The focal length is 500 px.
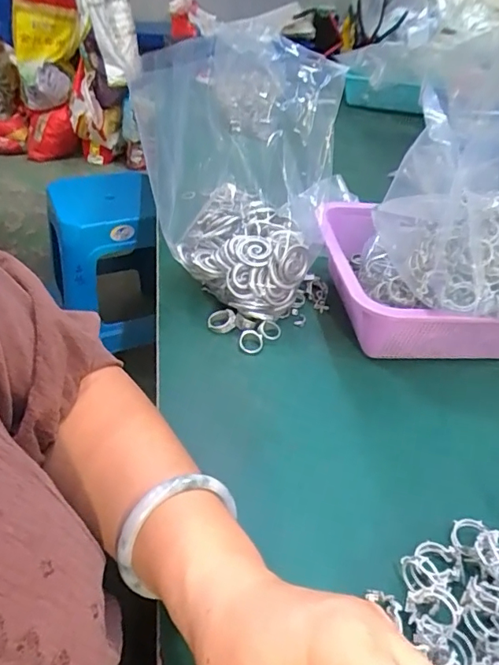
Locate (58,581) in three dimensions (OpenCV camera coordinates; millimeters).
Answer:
(-74, 96, 192)

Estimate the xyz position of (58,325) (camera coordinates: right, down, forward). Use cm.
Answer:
(-10.9, -0.4, 28.4)

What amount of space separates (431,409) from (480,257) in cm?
14.0

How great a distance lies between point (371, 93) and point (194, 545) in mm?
1230

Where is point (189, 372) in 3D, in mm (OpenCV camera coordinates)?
(-56, 37, 457)

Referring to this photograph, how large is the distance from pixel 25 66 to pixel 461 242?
2.540 meters

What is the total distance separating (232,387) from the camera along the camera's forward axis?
0.448m

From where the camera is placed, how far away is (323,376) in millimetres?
472

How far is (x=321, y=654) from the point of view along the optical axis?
0.170 meters

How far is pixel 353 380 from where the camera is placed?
47.1cm

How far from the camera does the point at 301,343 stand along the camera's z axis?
0.509 meters

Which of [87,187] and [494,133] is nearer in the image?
[494,133]

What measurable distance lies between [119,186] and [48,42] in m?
1.391

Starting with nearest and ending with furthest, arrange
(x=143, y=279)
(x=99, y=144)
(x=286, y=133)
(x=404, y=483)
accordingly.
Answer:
(x=404, y=483)
(x=286, y=133)
(x=143, y=279)
(x=99, y=144)

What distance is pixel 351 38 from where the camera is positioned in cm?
115.0

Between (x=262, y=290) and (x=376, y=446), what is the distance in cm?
18.6

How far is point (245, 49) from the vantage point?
889 mm

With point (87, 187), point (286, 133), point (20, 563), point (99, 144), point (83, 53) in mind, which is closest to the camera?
point (20, 563)

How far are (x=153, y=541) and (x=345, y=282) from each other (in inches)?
11.43

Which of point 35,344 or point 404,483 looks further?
point 404,483

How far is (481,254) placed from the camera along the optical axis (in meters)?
0.424

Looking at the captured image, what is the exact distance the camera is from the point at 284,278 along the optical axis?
49.5cm

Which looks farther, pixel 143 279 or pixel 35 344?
pixel 143 279
